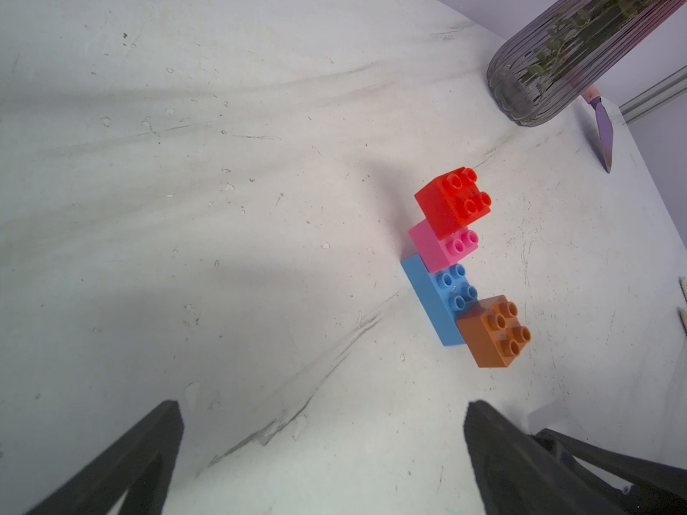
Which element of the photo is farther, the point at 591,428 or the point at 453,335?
the point at 591,428

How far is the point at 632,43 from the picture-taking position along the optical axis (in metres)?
0.297

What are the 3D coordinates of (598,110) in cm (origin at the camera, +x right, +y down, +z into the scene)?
(38.7, -21.1, 46.1)

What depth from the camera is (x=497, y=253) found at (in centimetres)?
27.3

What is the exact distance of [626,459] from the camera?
195 mm

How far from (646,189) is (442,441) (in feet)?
2.003

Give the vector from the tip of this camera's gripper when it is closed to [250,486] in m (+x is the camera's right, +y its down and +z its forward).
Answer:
(-0.037, 0.049, 0.036)

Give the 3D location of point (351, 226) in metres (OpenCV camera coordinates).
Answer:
(0.004, -0.021, 0.204)

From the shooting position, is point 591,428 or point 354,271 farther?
point 591,428

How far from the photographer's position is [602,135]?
45.8 centimetres

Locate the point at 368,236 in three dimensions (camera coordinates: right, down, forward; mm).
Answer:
(17, -14, 208)

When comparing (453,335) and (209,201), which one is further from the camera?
(453,335)

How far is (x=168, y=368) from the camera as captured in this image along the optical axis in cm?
13.0

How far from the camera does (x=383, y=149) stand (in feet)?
0.801

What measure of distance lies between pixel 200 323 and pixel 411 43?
13.37 inches

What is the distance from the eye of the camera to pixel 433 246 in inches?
7.39

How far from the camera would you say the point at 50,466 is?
103 mm

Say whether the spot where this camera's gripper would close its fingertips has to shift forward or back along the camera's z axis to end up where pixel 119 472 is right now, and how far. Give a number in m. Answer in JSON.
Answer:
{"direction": "back", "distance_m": 0.031}

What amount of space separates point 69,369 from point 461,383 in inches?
8.66

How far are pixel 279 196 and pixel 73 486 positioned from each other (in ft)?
0.496

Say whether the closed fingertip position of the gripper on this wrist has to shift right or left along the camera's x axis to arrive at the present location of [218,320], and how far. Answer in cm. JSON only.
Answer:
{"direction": "left", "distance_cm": 5.9}

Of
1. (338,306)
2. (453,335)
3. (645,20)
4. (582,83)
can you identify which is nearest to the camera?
(338,306)

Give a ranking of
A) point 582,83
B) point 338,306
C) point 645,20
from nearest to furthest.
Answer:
1. point 338,306
2. point 645,20
3. point 582,83

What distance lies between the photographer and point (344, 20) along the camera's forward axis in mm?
276

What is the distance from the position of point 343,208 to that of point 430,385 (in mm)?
126

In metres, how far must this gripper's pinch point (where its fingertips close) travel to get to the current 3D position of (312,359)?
0.068

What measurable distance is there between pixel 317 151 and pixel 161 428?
0.178m
